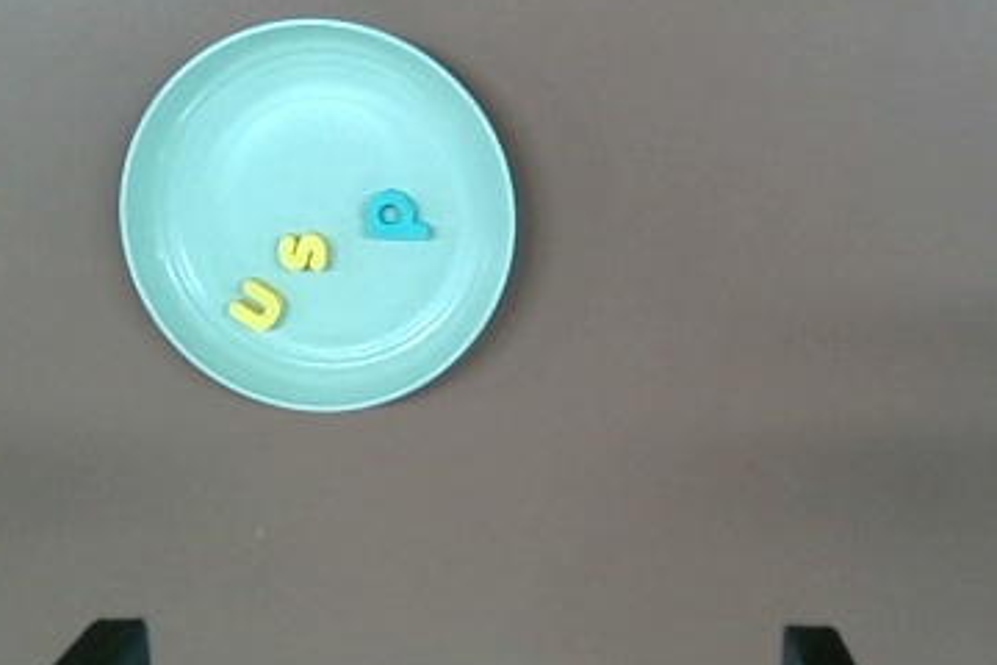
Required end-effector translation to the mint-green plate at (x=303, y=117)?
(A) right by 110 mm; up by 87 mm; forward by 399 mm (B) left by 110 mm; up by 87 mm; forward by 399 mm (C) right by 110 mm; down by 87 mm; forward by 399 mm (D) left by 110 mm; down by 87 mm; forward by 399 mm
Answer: (B) left by 110 mm; up by 87 mm; forward by 399 mm
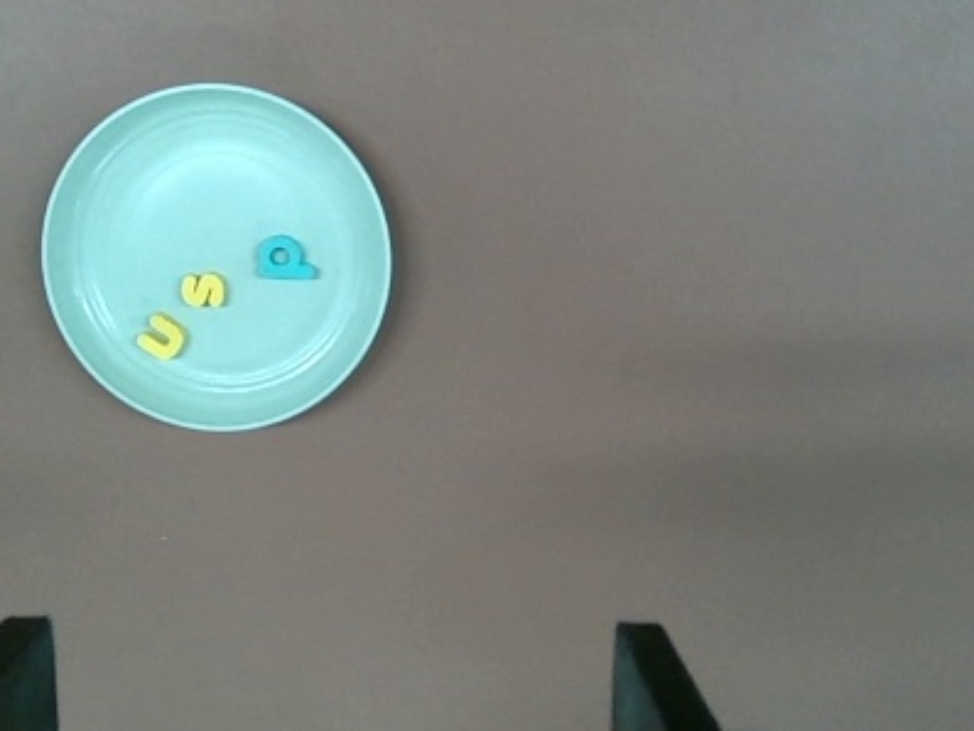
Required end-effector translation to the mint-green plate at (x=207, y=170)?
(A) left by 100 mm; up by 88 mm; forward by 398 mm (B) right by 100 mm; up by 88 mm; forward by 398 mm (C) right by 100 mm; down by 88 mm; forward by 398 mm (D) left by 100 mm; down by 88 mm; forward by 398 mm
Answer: (A) left by 100 mm; up by 88 mm; forward by 398 mm
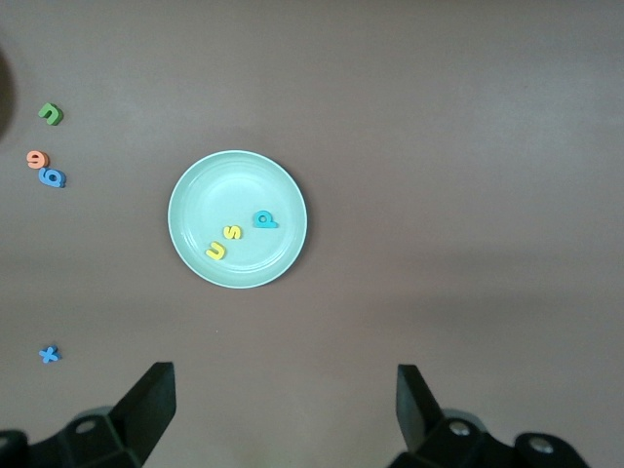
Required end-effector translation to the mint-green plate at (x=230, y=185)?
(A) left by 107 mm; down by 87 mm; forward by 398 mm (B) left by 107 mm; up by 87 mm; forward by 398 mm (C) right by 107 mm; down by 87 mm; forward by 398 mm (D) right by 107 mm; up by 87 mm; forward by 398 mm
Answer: (B) left by 107 mm; up by 87 mm; forward by 398 mm
